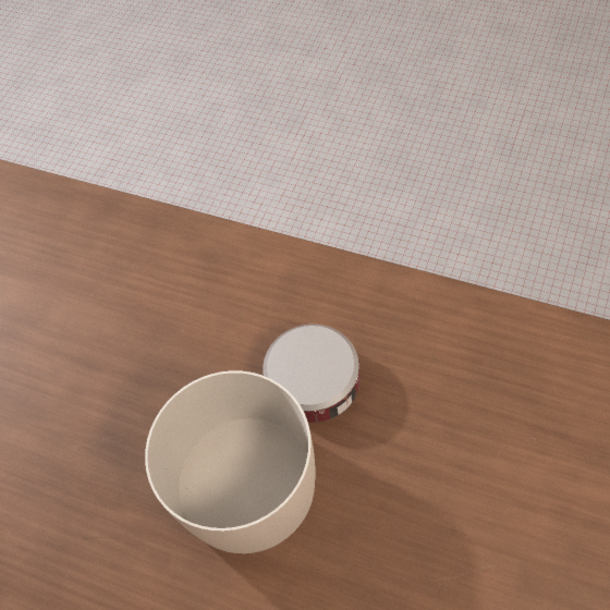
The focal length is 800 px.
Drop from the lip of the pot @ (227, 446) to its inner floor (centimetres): 8.5
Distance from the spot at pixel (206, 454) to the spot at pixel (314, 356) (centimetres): 12.7
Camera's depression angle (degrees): 59
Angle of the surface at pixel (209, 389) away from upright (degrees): 1
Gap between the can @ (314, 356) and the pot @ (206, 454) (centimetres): 0.7
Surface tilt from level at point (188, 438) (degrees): 85
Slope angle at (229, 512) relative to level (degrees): 0
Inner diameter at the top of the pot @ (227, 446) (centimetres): 12.4
